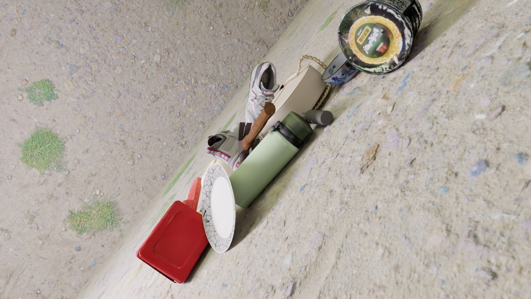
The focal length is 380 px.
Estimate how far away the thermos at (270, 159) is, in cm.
82.9
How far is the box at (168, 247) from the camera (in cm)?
89.4
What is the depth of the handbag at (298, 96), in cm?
97.7
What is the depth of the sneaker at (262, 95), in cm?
112.2
